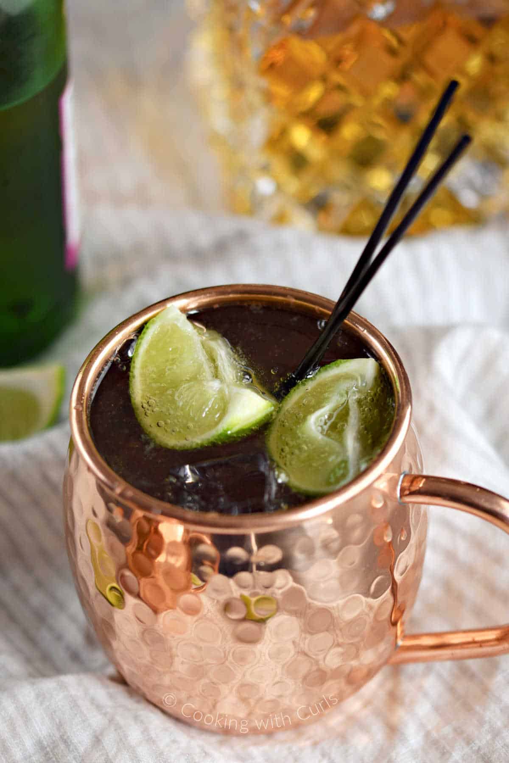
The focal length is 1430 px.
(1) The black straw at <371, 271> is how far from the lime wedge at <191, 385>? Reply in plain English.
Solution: 5.4 cm
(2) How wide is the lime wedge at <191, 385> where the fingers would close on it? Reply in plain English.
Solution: Just about 3.0 cm.
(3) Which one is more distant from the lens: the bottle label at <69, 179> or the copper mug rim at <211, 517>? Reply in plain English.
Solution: That would be the bottle label.
